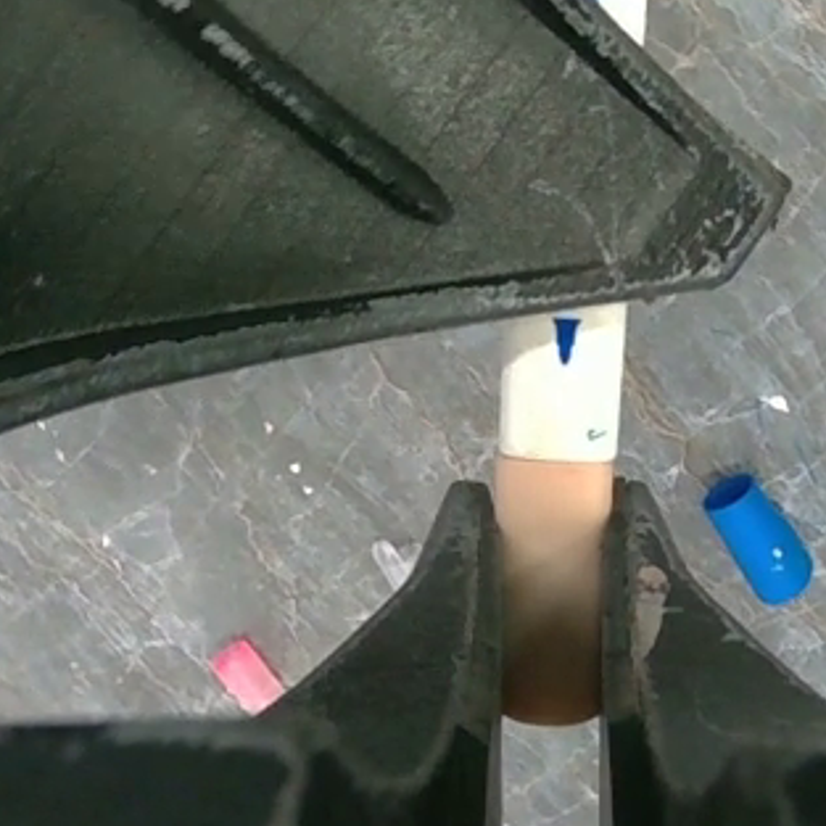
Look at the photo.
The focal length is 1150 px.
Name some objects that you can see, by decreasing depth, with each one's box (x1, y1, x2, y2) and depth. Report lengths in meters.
- pink eraser piece: [211, 636, 285, 713], 0.341 m
- blue marker cap: [702, 475, 813, 604], 0.279 m

